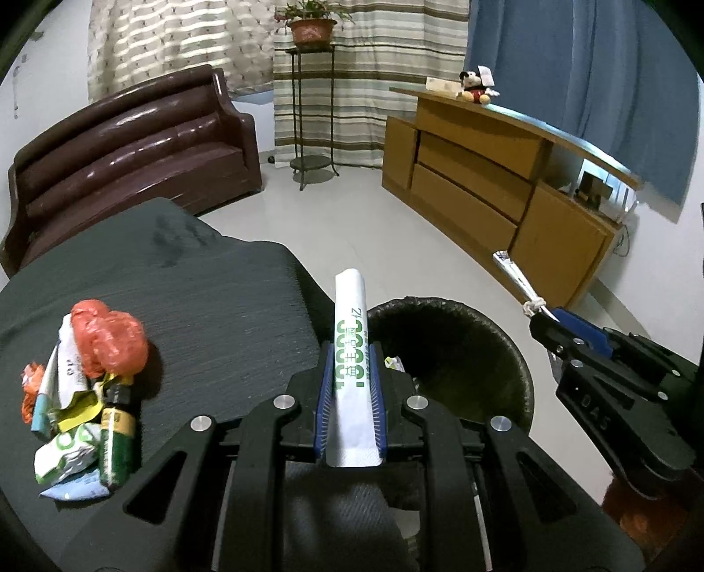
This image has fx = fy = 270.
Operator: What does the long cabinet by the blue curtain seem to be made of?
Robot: It seems to be made of wood.
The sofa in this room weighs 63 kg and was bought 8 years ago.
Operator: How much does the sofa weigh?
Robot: The sofa weighs 63 kg.
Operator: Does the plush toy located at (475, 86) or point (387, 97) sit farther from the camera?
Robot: point (387, 97)
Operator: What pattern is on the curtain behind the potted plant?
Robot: Stripes
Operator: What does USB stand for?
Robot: Universal Serial Bus
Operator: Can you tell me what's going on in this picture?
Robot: A black gripper holds a white wrapper with green printing near a black bin, beside a dark-covered table with a small pile of litter, in a room with a sofa, a potted plant and a wooden cabinet.
